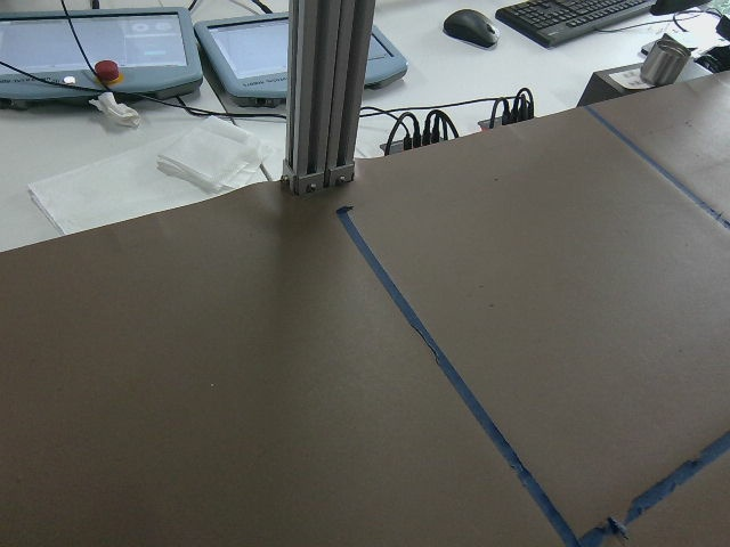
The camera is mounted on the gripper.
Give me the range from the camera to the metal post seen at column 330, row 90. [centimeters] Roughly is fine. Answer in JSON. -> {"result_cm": 45}
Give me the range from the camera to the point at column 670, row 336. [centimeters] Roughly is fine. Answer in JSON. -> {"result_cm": 48}
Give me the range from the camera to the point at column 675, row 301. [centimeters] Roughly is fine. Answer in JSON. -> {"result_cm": 51}
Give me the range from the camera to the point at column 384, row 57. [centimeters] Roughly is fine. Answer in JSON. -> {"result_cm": 86}
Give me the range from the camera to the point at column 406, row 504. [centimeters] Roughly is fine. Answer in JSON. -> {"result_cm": 36}
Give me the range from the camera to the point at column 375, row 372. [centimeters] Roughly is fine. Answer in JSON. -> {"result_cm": 42}
